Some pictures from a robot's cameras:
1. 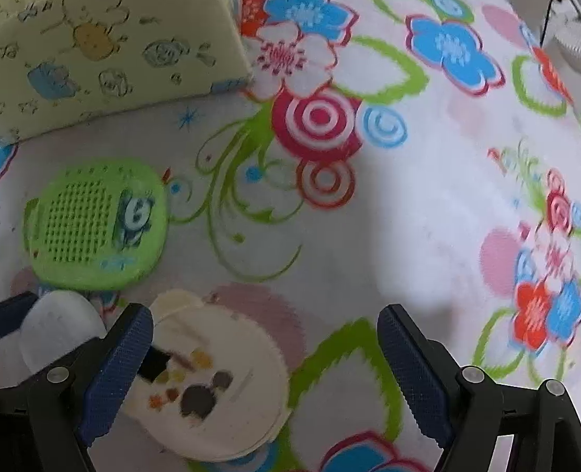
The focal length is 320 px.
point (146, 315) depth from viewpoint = 10.6 cm.
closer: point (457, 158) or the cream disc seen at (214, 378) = The cream disc seen at (214, 378).
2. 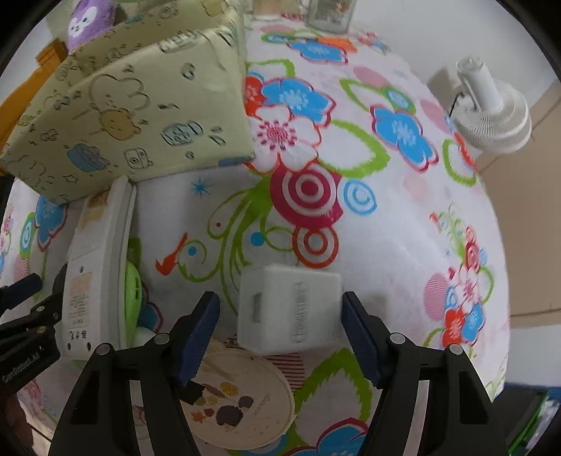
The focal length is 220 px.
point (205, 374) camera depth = 10.1 cm.
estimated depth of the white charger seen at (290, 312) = 8.9 cm.
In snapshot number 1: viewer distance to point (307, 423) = 13.0 cm.
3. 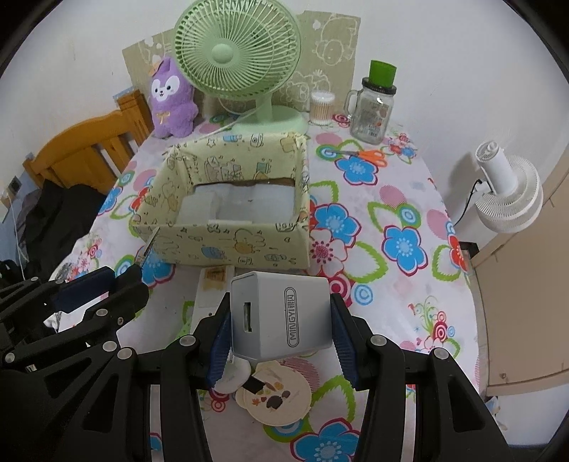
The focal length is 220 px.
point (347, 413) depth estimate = 18.6 cm.
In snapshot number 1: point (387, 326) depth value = 10.9 cm.
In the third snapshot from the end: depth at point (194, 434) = 11.9 cm.
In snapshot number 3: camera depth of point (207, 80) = 27.1 cm.
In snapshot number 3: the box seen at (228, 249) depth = 22.8 cm.
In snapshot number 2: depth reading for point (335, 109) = 16.8 cm.
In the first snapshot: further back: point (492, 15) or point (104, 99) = Point (492, 15).
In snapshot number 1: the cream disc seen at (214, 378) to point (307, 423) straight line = 4.8 cm.
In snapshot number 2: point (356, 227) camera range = 13.8 cm.
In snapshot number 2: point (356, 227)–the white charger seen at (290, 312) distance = 7.8 cm.
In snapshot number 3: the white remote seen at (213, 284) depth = 24.5 cm.
